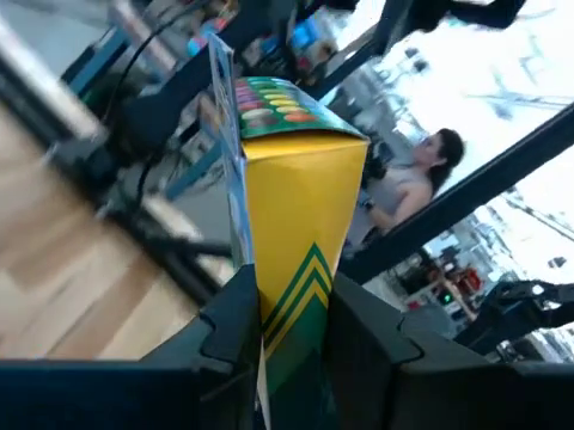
* **the surface at (67, 257) camera distance:** 45 centimetres
* **dist the surface at (215, 339) to the surface at (544, 140):** 59 centimetres
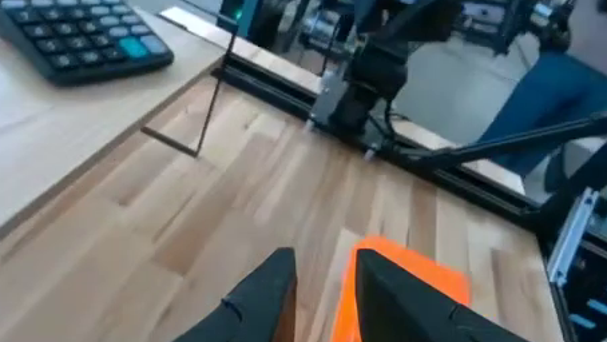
* **the surface at (476, 326) camera distance:** 7 centimetres
* **dist the surface at (572, 51) to the surface at (244, 203):** 36 centimetres
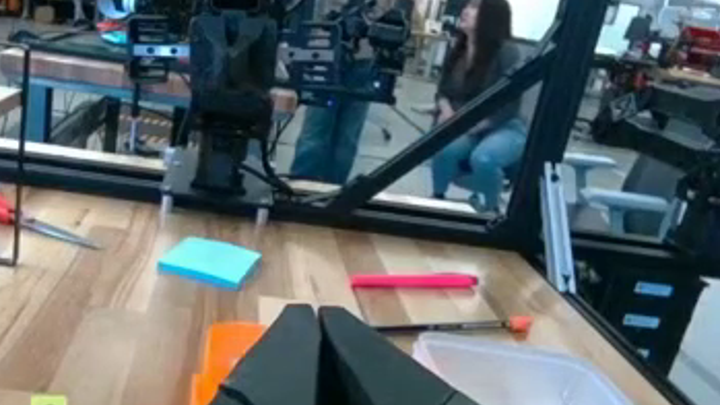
* **the surface at (644, 315) camera distance:** 87 centimetres
* **dist the surface at (238, 387) to the surface at (644, 315):** 89 centimetres
